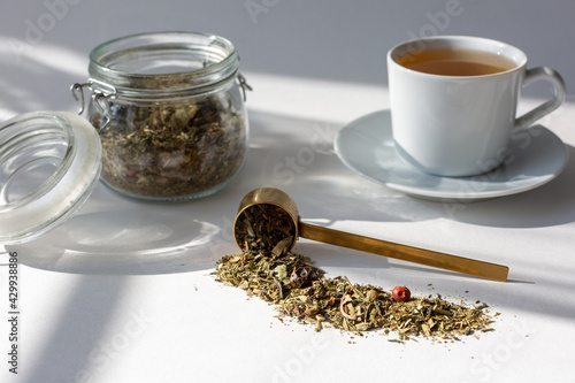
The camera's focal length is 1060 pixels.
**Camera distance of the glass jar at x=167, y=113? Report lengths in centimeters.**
~66.9cm

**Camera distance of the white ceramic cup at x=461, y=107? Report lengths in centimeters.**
~66.2cm

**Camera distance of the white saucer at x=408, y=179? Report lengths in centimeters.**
~68.9cm

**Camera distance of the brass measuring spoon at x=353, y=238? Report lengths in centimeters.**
~63.8cm

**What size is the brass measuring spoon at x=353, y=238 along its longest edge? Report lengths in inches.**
~6.4in

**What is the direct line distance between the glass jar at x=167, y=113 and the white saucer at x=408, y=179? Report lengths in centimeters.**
~16.1cm

